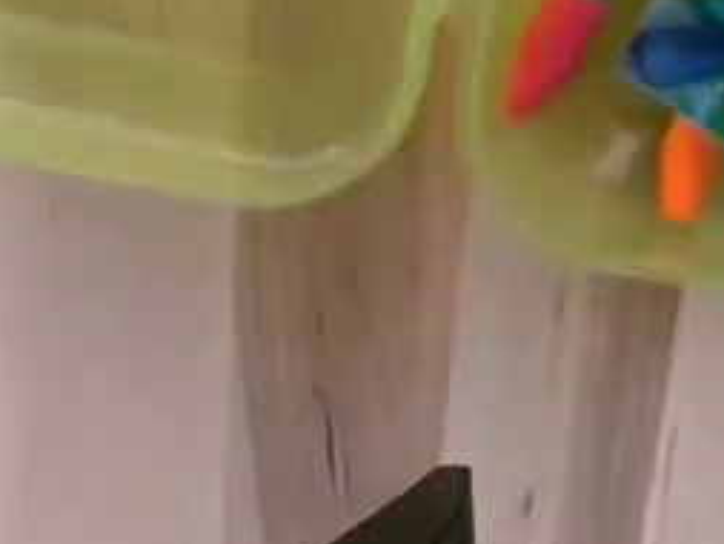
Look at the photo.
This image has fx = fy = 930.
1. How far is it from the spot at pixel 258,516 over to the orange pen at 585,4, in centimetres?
12.2
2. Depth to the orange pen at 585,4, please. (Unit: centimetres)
16.3
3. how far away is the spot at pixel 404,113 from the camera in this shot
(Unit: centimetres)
17.9
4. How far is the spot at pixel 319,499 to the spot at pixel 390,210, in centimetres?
6.3
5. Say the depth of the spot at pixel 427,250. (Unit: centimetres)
18.4
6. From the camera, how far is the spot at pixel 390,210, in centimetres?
18.3
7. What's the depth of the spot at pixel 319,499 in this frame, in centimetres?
19.8
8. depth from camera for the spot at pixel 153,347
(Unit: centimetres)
19.7
